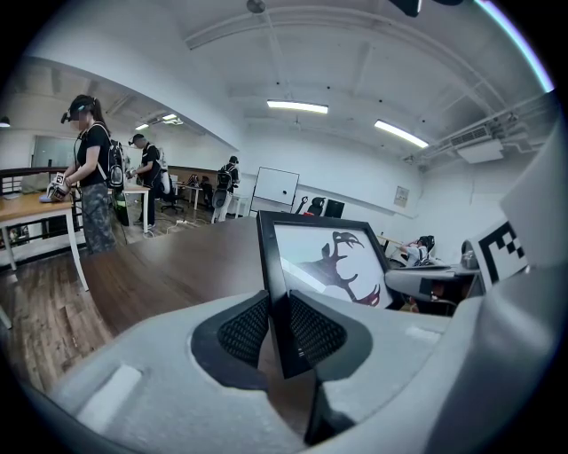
Which is farther out, the spot at (230,137) or the spot at (358,276)?
=> The spot at (230,137)
Measure the straight-line distance from the spot at (230,137) to the spot at (384,179). I need it in meters.
=> 4.48 m
how far away is the spot at (284,136) from the spot at (358,276)
I need it in meters.
=> 4.29 m
